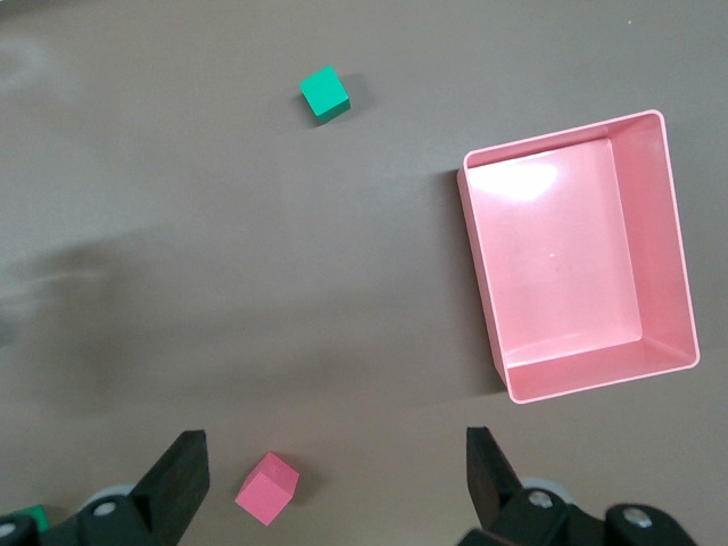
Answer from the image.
**Depth to pixel <670, 105>, please. Give it in millimetres.**
602mm

**I'd like the distance from the camera to the pink bin at pixel <670, 239>. Give it in millimetres.**
543mm

**Which sits further from the lens, pixel <495, 241> or pixel <490, 488>?**
pixel <495, 241>

**Is pixel <603, 373> further back in the scene than pixel <132, 386>?**
no

**What's the range from the camera to pixel <387, 291>? Give it in millimetres.**
641mm

**Work out how far pixel <121, 33> is from the camera's viewpoint. Give it in millimetres.**
608mm

**Length of the straight line joining the pink bin at pixel <670, 239> and pixel <121, 33>? Give it in millimetres.**
781mm

**Let me check the distance from pixel <132, 386> to pixel <387, 291>. Give it in millimetres.**
413mm

